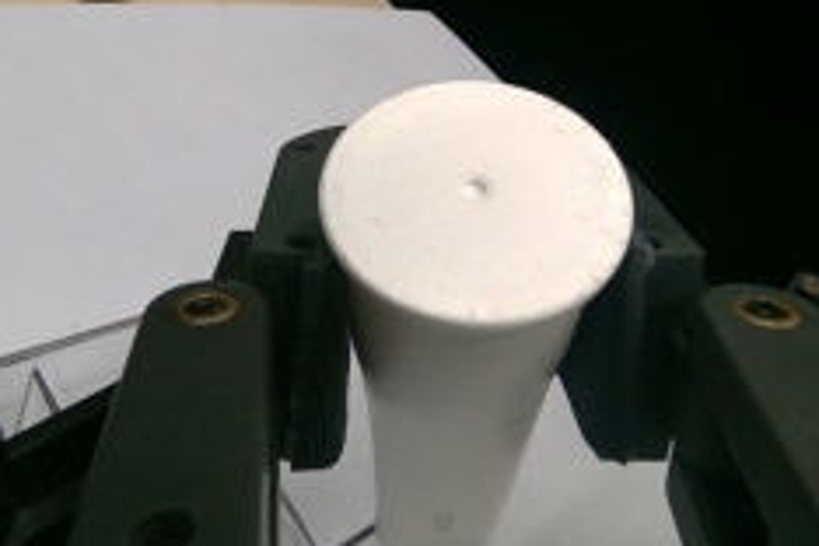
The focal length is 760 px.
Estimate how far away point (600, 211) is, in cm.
8.5
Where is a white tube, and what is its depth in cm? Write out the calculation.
Location: (470, 295)
Edges: (353, 338), (598, 292)
Span in the image = √((598 − 353)² + (338 − 292)²) = 249 px
Actual span ≈ 2.8 cm
Depth = focal length × actual span ÷ span in the image = 760 × 2.8 ÷ 249 = 8.5 cm
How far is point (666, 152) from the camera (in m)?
0.88
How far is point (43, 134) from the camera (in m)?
0.33
